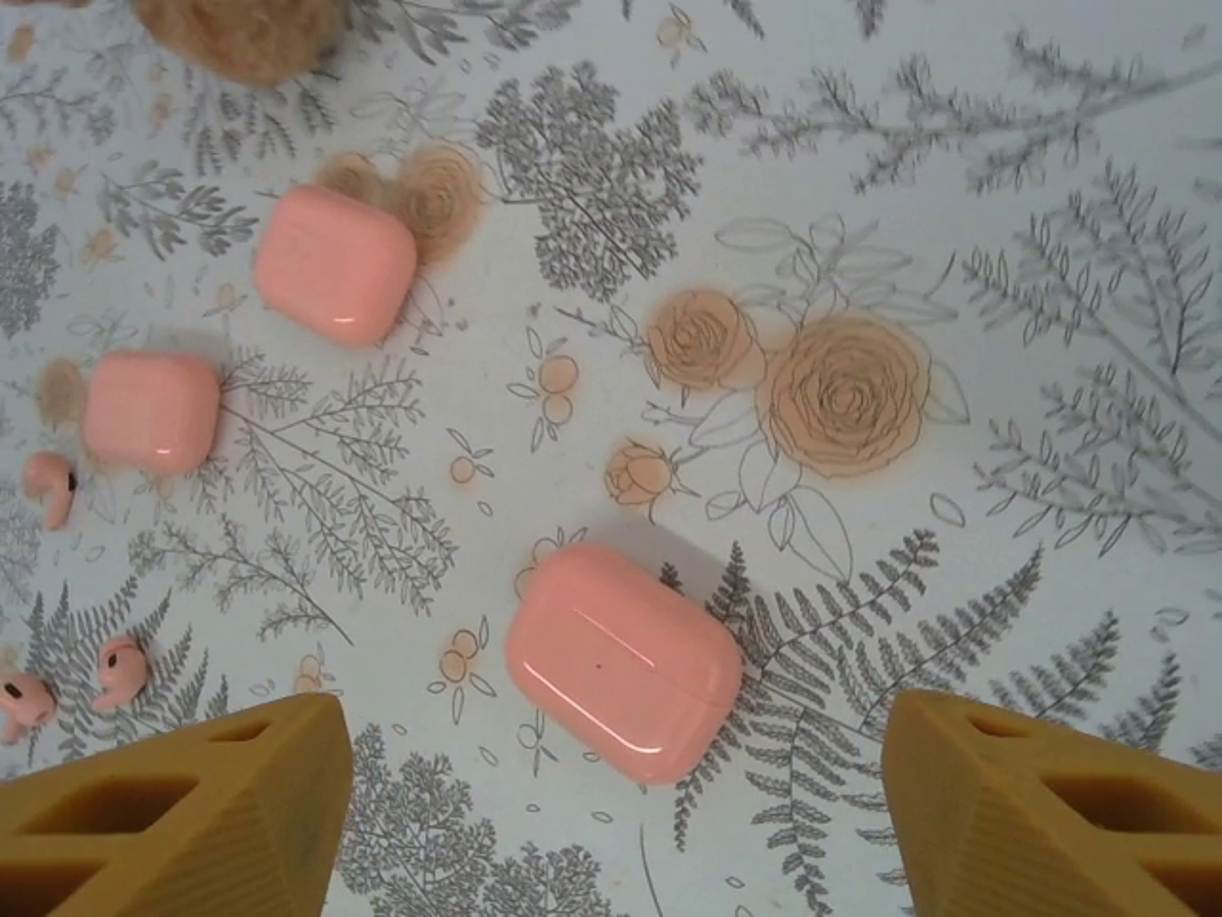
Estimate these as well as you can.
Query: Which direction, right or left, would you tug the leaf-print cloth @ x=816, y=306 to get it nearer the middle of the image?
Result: left
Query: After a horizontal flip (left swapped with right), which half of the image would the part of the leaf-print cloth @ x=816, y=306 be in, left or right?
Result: left
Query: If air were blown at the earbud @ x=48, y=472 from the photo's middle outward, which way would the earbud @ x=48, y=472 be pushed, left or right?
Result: left
